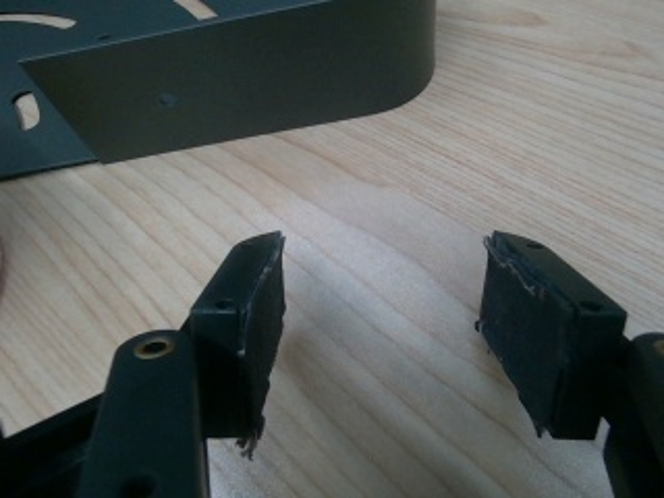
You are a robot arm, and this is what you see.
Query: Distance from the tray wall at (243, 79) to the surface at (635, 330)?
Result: Roughly 4.8 inches.
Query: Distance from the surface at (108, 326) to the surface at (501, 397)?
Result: Roughly 3.9 inches.
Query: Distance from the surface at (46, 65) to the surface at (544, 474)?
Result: Roughly 6.2 inches.
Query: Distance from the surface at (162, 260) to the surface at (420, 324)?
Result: Roughly 2.9 inches.
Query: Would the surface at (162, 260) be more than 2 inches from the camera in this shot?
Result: Yes.
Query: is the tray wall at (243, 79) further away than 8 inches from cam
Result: No.
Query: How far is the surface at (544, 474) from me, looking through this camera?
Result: Roughly 3.5 inches.
